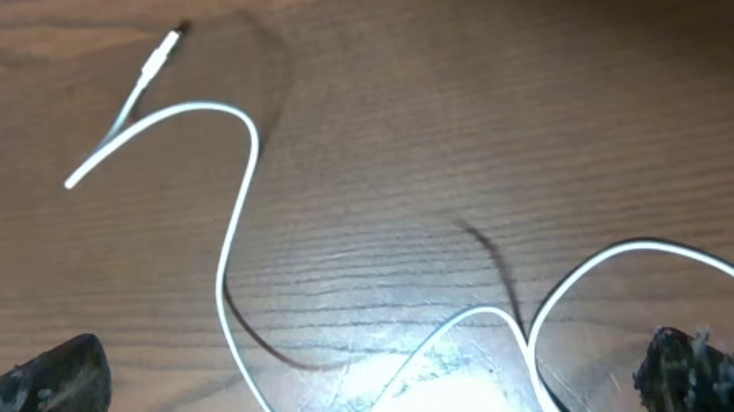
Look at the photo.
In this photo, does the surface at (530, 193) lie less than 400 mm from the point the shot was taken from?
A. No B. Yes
B. Yes
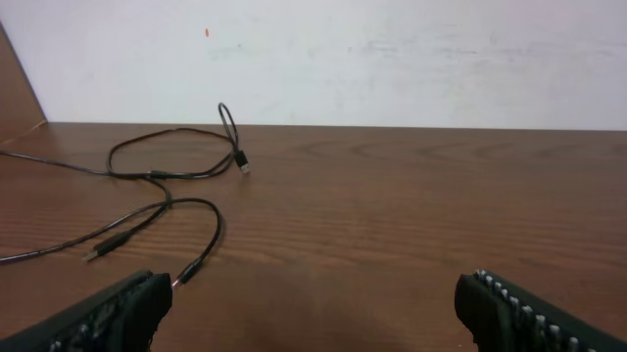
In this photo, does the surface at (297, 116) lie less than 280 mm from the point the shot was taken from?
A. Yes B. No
B. No
